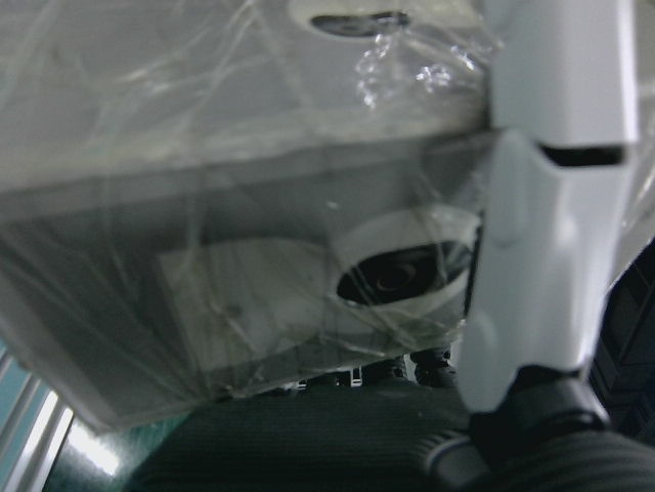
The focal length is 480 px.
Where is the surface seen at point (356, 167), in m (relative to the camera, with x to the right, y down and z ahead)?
(0.006, -0.018, 0.107)

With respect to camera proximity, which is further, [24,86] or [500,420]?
[24,86]

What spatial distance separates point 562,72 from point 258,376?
0.382 feet

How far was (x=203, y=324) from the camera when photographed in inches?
5.08

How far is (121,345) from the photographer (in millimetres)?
133

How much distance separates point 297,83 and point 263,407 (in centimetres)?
8.8

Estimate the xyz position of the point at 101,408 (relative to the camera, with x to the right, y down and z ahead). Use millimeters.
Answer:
(-73, 51, 153)

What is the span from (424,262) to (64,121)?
0.323ft

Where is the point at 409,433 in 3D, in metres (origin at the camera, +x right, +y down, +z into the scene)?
(0.020, 0.044, 0.115)

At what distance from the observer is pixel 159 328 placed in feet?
0.423

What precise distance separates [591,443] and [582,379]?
1.5 centimetres

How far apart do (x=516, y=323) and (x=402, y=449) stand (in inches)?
1.55

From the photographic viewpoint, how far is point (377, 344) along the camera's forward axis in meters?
0.148

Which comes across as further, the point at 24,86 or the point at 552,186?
the point at 24,86

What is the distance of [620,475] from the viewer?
0.084 m

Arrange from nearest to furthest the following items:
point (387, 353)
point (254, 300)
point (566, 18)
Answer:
point (566, 18) → point (254, 300) → point (387, 353)

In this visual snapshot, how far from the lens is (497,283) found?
0.097 meters

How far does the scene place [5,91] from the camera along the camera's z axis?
0.128 meters

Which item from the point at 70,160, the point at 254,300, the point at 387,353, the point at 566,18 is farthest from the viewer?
the point at 387,353

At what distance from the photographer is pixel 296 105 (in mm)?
119

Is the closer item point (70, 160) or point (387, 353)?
point (70, 160)

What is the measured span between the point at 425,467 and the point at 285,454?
0.032 m

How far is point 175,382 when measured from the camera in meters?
0.148
